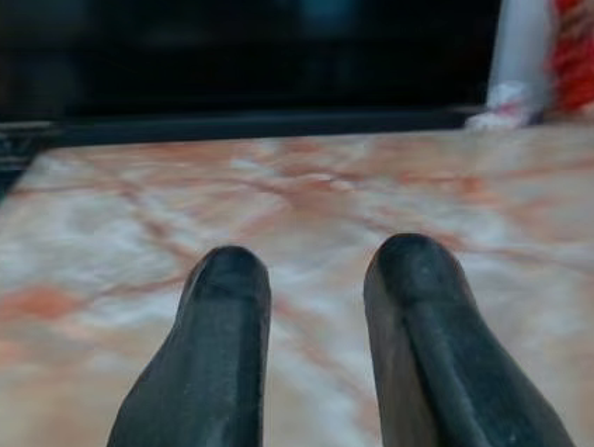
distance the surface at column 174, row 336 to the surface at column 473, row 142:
75.3 cm
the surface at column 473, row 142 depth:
77.2 cm
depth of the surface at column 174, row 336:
7.5 cm
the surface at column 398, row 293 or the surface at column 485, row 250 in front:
the surface at column 398, row 293
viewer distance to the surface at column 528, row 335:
38.8 cm
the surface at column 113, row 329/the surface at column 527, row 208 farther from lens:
the surface at column 527, row 208
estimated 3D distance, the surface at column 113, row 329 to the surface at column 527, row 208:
40.8 cm
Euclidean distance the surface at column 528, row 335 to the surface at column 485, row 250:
11.5 cm
